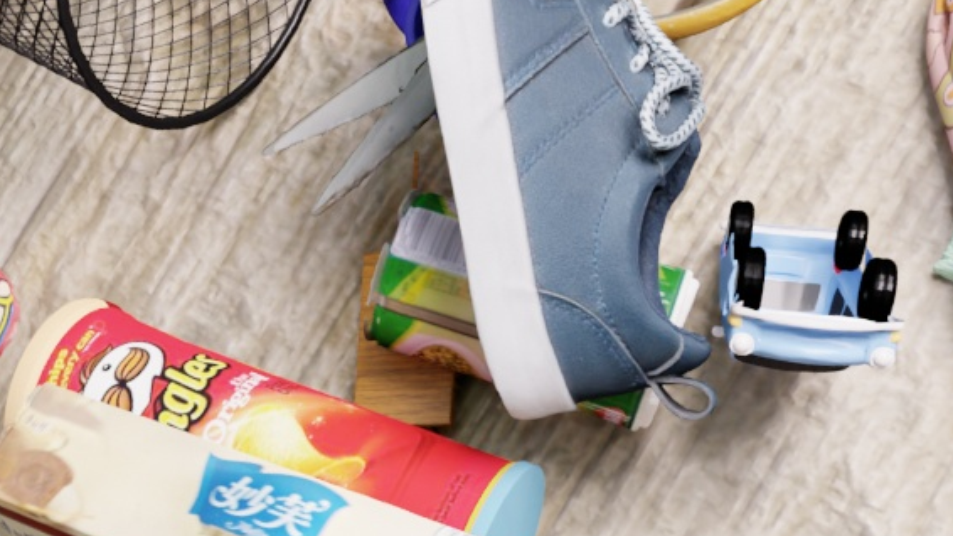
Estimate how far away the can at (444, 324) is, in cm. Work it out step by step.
Edges: (395, 229), (681, 324)
Actual size across the line of sight ≈ 12.2 cm
Size in the image = √((681 − 395)² + (324 − 229)²) = 301 px
Focal length ≈ 1540 px
Depth = focal length × actual size / size in the image = 1540 × 12.2 / 301 = 62.4 cm
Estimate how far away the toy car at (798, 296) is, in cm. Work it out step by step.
Edges: (719, 286), (897, 286)
Actual size across the line of sight ≈ 6.6 cm
Size in the image = 897 − 719 = 178 px
Depth = focal length × actual size / size in the image = 1540 × 6.6 / 178 = 57.1 cm
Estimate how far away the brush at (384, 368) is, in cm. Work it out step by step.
Edges: (381, 251), (371, 407)
Actual size across the line of sight ≈ 6.9 cm
Size in the image = √((381 − 371)² + (407 − 251)²) = 156 px
Depth = focal length × actual size / size in the image = 1540 × 6.9 / 156 = 68.1 cm
